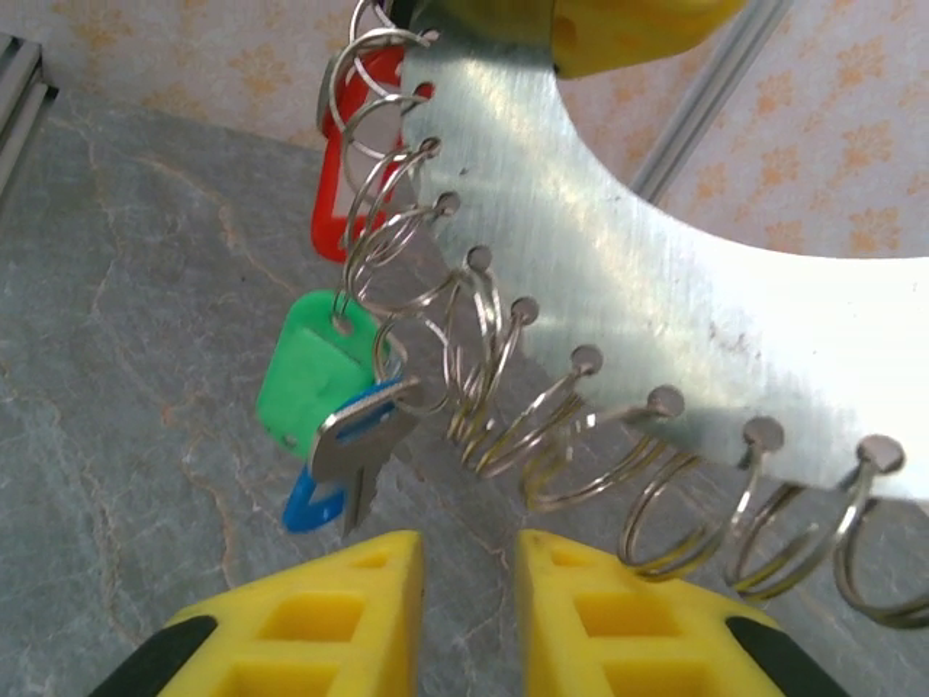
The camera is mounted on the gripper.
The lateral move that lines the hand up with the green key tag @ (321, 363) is 2.9 cm left.
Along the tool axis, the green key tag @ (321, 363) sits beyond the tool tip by 2.9 cm.
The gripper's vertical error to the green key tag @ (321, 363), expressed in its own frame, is 2.1 cm up.
